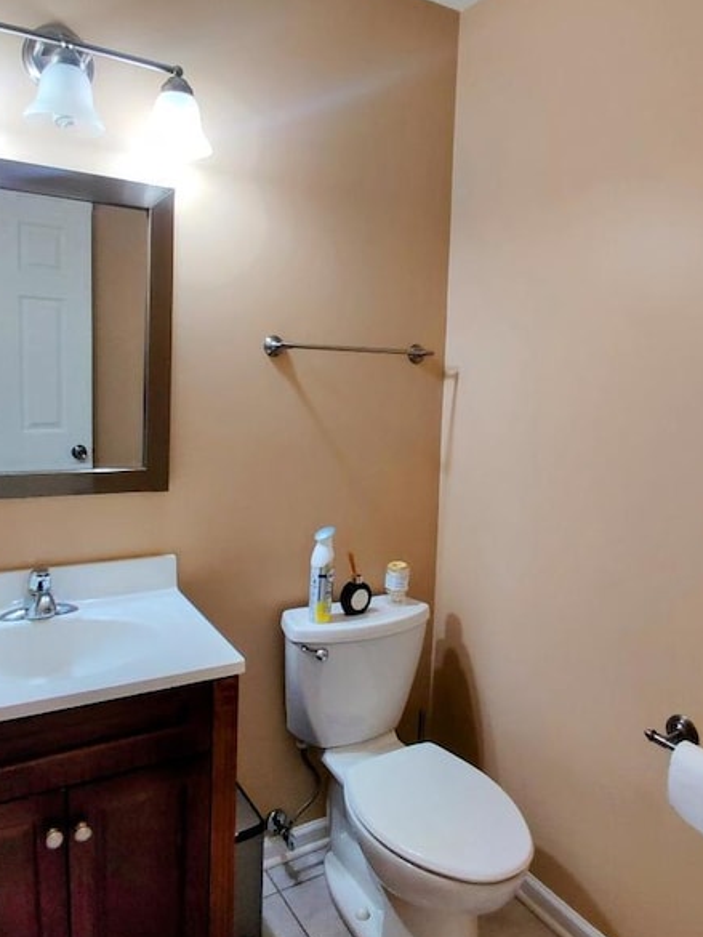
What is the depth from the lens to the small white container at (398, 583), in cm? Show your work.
Opposite edges: (398, 560), (395, 601)
Real span across the view ≈ 11.8 cm
Span in the image = √((398 - 395)² + (601 - 560)²) = 41 px
Focal length ≈ 680 px
Distance = focal length · real span / span in the image = 680 · 11.8 / 41 = 195.7 cm
